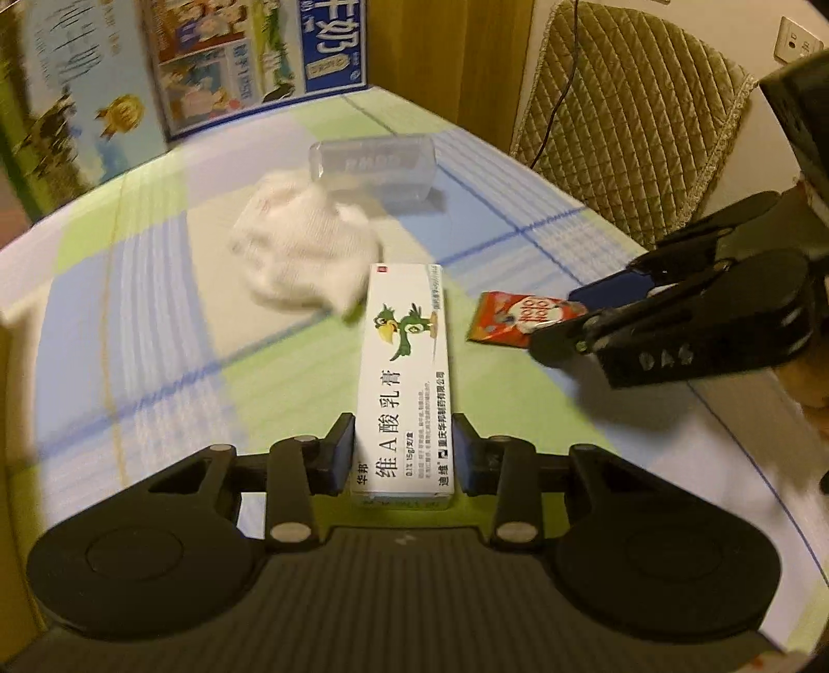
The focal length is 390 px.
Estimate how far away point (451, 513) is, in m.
0.146
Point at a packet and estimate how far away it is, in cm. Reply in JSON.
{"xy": [511, 319], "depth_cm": 20.3}
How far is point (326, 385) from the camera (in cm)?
18.8
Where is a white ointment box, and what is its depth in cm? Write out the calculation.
Location: (404, 373)
Endpoints: (358, 383), (449, 383)
Apparent size = 449 - 358 = 91 px
Actual size ≈ 3.8 cm
Depth = focal length × actual size / apparent size = 390 × 3.8 / 91 = 16.3 cm
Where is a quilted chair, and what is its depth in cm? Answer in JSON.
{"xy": [631, 114], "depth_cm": 52.4}
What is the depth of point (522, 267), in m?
0.247
